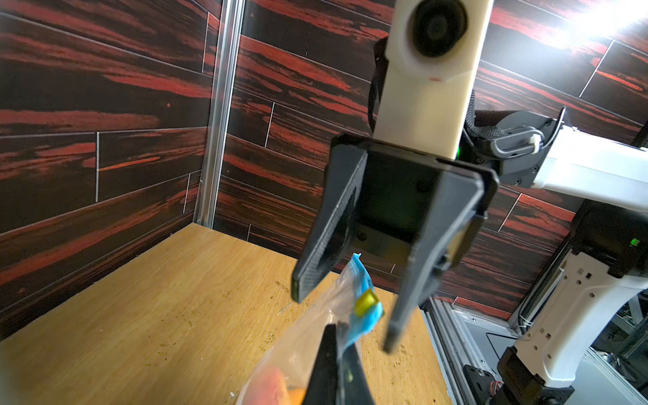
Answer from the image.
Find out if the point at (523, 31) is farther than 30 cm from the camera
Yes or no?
Yes
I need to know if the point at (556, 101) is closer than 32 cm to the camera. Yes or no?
No
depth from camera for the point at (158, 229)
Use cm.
Close to 53 cm.
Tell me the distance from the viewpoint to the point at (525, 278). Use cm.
That's 66 cm.
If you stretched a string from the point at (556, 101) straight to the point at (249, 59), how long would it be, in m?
Somewhere around 0.72 m.
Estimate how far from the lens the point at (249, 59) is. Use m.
That's 0.55 m.
